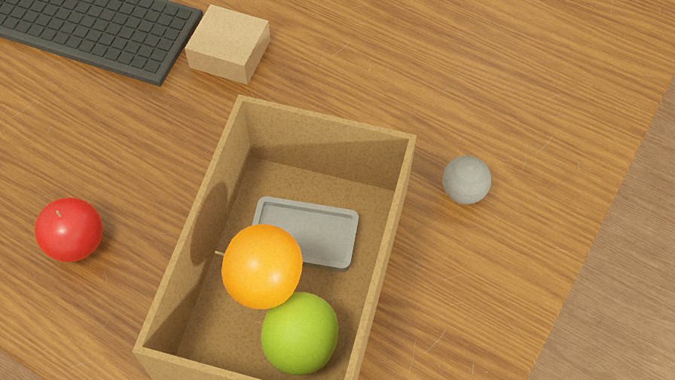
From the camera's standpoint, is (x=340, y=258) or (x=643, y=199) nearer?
(x=340, y=258)

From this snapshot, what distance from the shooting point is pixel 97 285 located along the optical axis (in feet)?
2.830

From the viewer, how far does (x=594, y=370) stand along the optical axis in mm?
1686

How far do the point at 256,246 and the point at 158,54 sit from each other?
388mm

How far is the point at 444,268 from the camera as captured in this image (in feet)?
2.875

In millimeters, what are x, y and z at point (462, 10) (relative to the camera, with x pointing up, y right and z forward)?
(247, 173, 1065)

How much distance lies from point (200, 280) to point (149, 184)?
152mm

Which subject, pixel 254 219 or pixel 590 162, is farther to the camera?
pixel 590 162

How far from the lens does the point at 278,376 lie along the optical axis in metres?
0.811

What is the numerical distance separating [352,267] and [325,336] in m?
0.130

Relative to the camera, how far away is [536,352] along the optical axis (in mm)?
829

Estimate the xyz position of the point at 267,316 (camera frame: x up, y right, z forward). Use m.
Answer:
(-0.127, -0.070, 0.774)

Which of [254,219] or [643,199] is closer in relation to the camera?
[254,219]

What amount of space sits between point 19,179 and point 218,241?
26.1cm

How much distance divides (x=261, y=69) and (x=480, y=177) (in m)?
0.329

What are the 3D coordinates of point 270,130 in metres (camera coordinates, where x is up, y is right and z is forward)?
(0.067, -0.076, 0.879)

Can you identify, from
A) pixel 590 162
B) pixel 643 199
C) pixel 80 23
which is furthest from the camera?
pixel 643 199

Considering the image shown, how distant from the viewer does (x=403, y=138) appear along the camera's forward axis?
820mm

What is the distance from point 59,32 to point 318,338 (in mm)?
566

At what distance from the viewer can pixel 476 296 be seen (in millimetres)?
860

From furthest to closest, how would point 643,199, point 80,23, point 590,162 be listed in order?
point 643,199
point 80,23
point 590,162

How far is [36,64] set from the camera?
1.014m

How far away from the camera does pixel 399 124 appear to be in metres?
0.972
